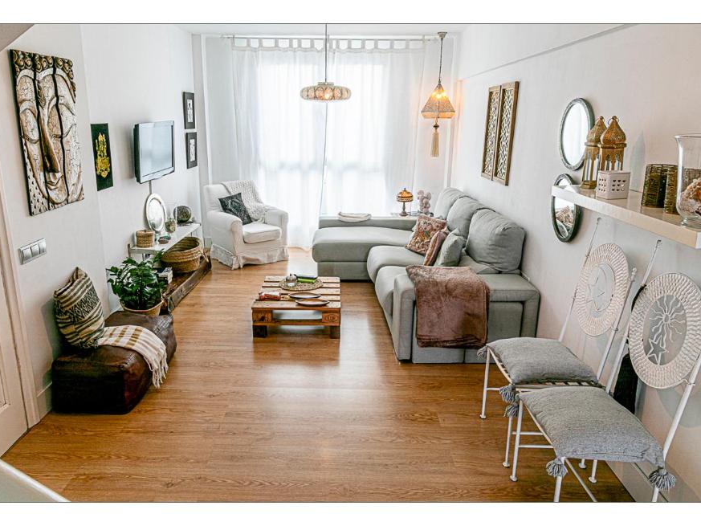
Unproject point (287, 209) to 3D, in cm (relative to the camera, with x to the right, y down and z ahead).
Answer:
(-81, -67, 645)

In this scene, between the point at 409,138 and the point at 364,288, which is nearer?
the point at 364,288

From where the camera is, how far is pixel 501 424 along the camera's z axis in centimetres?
277

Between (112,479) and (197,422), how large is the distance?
535 mm

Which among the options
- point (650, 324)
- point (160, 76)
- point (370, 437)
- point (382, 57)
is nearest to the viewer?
point (650, 324)

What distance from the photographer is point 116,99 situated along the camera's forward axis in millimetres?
3985

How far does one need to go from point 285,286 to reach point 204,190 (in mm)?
2313

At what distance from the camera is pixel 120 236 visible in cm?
409

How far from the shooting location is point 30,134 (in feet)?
8.33

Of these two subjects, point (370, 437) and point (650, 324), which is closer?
point (650, 324)

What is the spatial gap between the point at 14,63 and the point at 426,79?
4.63m

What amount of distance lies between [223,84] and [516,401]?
5.24m

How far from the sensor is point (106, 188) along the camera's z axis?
3809 mm

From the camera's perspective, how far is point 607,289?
250cm

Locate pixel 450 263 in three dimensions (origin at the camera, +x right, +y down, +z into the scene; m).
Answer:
(0.75, 0.01, 3.90)

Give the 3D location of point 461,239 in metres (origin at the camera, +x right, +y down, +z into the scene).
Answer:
(0.84, -0.18, 3.94)

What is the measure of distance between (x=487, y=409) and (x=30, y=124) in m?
2.88

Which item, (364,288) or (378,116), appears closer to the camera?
(364,288)

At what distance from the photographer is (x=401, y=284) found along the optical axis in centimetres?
347

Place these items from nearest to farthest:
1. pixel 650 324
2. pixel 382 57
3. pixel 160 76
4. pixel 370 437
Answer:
pixel 650 324 < pixel 370 437 < pixel 160 76 < pixel 382 57

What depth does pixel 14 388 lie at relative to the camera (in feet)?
8.06

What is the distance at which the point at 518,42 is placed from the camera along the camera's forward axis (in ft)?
12.8

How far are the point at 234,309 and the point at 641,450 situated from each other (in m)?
3.26
